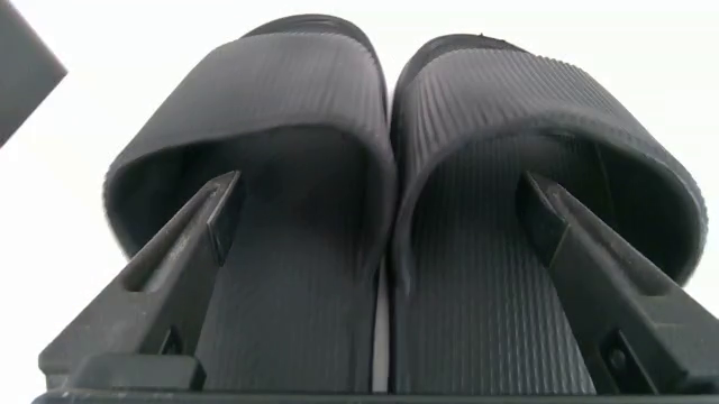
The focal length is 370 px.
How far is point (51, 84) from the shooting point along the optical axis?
0.237m

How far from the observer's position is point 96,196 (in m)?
0.204

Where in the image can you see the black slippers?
[281,101]

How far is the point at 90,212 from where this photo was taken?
0.198 m
